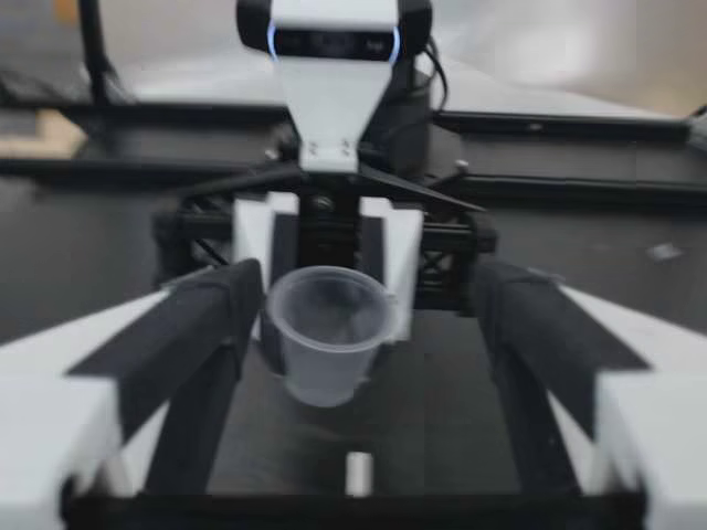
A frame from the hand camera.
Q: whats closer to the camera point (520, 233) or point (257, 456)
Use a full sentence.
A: Looking at point (520, 233) and point (257, 456), the camera sits closer to point (257, 456).
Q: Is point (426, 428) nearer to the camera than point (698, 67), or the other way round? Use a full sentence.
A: Of point (698, 67) and point (426, 428), the one in front from the camera's view is point (426, 428).
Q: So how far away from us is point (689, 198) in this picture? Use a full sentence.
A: From the viewpoint of this photo, point (689, 198) is 27.8 in away.
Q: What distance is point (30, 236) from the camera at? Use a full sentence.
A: The distance between the lens and point (30, 236) is 23.7 in.
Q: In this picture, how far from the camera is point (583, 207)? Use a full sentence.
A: The range from the camera to point (583, 207) is 27.7 in.
